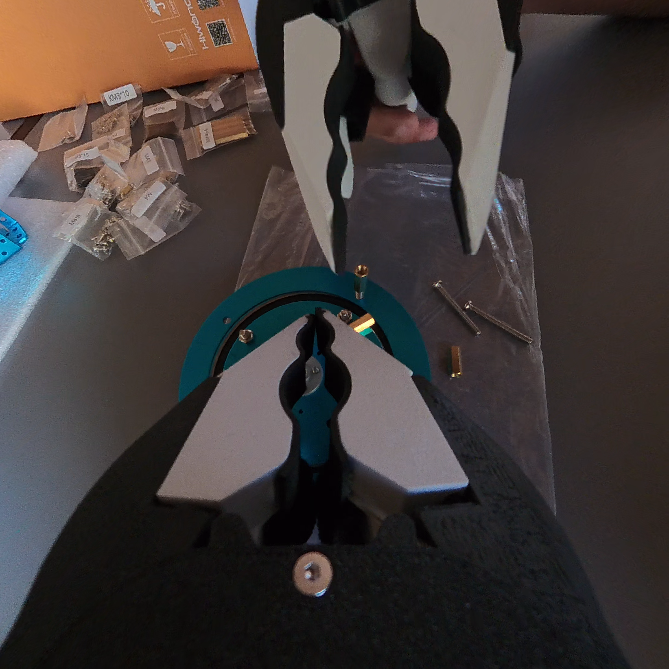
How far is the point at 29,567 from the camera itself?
154mm

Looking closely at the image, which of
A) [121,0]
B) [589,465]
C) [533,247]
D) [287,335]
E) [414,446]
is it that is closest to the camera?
[414,446]

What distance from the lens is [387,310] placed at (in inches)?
6.40

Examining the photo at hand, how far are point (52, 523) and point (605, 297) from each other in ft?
1.025

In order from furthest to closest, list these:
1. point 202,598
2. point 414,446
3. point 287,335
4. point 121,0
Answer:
point 121,0 > point 287,335 > point 414,446 > point 202,598

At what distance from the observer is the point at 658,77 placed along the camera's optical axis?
9.35 inches

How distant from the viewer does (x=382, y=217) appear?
0.716 ft

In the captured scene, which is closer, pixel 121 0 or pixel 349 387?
pixel 349 387

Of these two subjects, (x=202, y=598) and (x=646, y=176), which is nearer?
(x=202, y=598)

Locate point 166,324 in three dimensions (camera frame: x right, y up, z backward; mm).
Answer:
(-108, 6, -205)

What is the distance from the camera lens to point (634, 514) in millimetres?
138

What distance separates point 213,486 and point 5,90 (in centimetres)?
45.7

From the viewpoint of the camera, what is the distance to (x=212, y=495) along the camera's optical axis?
62 mm

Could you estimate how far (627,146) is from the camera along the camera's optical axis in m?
0.217

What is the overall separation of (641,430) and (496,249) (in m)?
0.112

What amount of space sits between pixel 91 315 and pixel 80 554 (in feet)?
0.686

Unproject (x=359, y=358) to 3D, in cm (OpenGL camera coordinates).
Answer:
(0.7, -0.8, -10.4)

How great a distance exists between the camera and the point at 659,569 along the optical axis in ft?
0.426

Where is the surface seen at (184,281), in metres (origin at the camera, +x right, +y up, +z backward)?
(-0.101, 0.034, -0.217)

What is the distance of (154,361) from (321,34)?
181 mm

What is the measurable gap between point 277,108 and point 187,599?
163mm

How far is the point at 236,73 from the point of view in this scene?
30.2cm

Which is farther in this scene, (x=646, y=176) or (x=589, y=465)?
(x=646, y=176)
